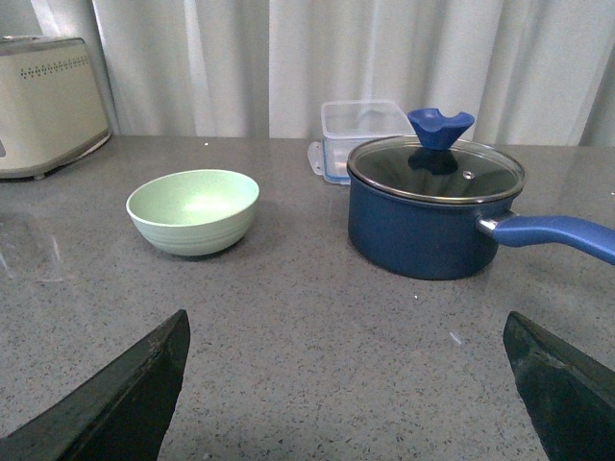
The side of the gripper that the green bowl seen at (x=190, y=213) is on is the left.
Measured along the approach axis, the fingertips are short of the green bowl by 322 mm.
